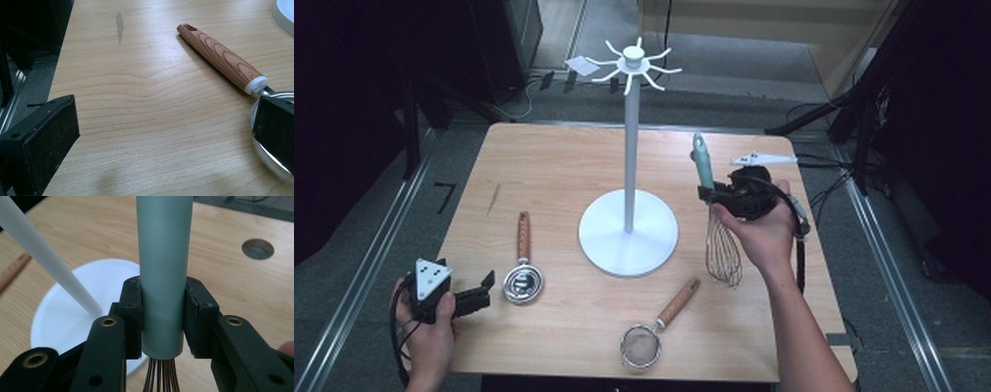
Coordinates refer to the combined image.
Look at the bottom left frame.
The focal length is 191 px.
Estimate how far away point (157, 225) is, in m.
0.077
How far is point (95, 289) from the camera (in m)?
0.314
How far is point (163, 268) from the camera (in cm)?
8.3
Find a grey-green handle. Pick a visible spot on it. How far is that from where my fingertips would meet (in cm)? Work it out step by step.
Where the fingertips would meet: pixel (165, 297), depth ≈ 11.2 cm
Grey-green handle: pixel (163, 261), depth ≈ 8.1 cm
Ahead = object depth − fingertip depth = 8.1 − 11.2 = -3.1 cm
Right of the fingertips ≈ -0.3 cm
Down from the fingertips ≈ -1.7 cm
Distance = √(ahead² + right² + down²) = √((-3.1)² + (-0.3)² + (-1.7)²) = 3.5 cm
